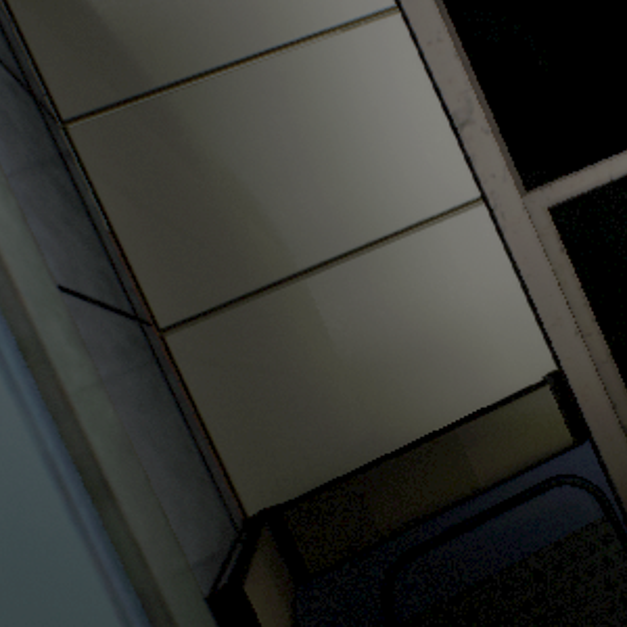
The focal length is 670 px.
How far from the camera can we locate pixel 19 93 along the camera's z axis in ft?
4.55

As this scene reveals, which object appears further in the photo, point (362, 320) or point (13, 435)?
point (362, 320)

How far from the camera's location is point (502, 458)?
4.87 feet

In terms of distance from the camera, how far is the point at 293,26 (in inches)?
65.3

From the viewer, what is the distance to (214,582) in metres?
1.05

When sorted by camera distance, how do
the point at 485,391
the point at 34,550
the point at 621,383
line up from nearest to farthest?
the point at 34,550
the point at 485,391
the point at 621,383

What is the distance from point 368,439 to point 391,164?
66cm

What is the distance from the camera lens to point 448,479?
1478 millimetres

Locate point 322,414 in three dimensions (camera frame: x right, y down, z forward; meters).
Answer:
(0.03, 0.24, 1.55)

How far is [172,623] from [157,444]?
43cm

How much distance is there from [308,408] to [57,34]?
0.99 metres

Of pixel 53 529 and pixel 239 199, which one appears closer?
pixel 53 529

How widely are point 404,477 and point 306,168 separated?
0.75 meters

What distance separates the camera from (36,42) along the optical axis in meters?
1.65

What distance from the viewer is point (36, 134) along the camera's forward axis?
4.44 feet

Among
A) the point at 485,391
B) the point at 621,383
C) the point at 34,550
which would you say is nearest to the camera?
the point at 34,550

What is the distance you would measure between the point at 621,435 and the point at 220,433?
955mm

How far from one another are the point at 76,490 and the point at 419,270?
104 cm

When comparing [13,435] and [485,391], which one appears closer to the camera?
[13,435]

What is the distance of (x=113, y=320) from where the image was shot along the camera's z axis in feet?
4.06

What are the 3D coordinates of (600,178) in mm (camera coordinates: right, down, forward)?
(778, -360, 1723)

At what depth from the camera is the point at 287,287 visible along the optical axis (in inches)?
62.4

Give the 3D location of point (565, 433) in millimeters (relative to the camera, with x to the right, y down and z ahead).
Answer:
(600, 287, 1489)
